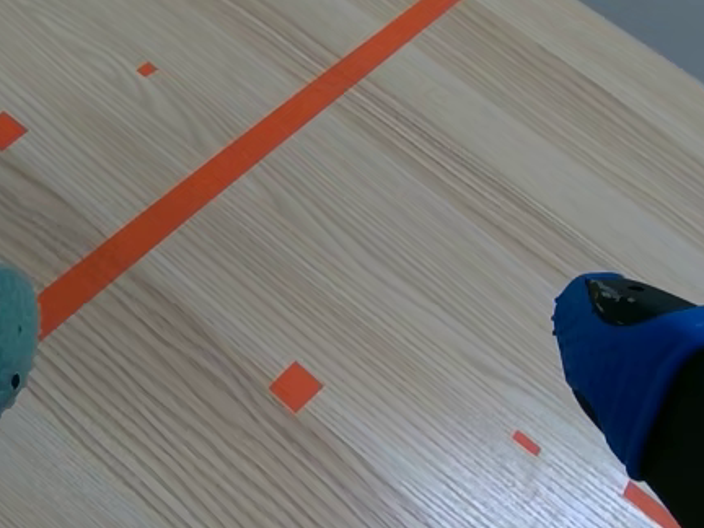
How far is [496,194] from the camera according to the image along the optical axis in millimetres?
401

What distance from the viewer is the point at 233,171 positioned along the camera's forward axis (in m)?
0.369

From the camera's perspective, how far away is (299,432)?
307 mm

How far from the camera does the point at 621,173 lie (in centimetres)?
43.2

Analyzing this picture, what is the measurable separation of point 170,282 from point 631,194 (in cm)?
30.1

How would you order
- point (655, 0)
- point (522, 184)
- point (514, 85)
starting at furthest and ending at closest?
point (655, 0)
point (514, 85)
point (522, 184)

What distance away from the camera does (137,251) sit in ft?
1.097

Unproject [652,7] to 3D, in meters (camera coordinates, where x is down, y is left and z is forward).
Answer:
(-0.453, -0.531, 1.120)

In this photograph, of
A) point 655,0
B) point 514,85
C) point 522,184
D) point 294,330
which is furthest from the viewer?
point 655,0

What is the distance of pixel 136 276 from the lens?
32.8 centimetres

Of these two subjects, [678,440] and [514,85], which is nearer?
[678,440]

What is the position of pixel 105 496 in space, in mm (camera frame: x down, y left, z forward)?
(102, 108, 276)

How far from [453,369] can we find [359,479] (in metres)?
0.078

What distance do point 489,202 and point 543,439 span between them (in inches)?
5.74

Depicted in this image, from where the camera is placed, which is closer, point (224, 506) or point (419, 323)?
point (224, 506)

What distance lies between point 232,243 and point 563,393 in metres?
0.197

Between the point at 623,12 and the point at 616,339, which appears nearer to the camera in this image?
the point at 616,339

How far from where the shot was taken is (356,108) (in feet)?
1.347

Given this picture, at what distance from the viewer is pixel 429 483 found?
0.308m

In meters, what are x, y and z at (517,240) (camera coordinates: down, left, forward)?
(-0.014, -0.100, 0.387)

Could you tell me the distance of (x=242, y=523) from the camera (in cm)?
28.2

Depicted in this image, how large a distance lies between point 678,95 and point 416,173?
0.781 feet

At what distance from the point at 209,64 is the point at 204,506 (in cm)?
26.5
